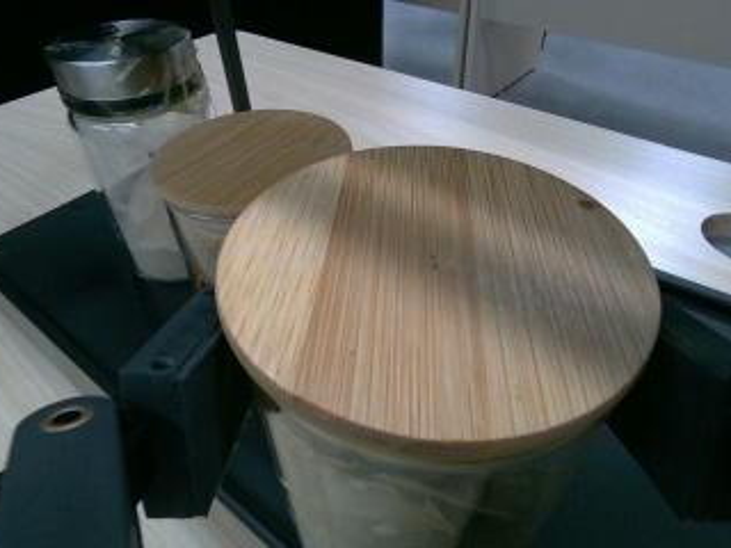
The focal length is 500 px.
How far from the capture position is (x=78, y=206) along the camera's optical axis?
378 millimetres

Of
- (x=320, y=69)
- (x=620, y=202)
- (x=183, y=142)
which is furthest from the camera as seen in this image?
(x=320, y=69)

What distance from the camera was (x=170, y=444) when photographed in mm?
71

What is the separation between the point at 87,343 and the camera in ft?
0.905

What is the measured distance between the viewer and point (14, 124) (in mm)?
492

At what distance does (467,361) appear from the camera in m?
0.064

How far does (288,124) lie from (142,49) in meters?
0.080

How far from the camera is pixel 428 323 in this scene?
0.068m

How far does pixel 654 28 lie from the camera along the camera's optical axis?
138.5cm

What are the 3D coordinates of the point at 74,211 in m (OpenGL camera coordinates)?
(-0.216, 0.047, -0.373)

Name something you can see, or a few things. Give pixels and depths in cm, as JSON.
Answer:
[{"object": "round wooden lid", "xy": [439, 293], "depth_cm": 7.2}]

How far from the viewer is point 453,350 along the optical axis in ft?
0.213

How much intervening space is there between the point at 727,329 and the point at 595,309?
263 millimetres

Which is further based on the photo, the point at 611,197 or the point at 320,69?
the point at 320,69

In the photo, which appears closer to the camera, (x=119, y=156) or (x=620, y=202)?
(x=119, y=156)

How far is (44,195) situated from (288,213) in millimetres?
396

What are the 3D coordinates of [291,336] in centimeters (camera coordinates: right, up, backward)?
(-1.0, -0.8, -6.7)

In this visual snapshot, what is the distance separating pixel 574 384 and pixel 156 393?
5.5 centimetres
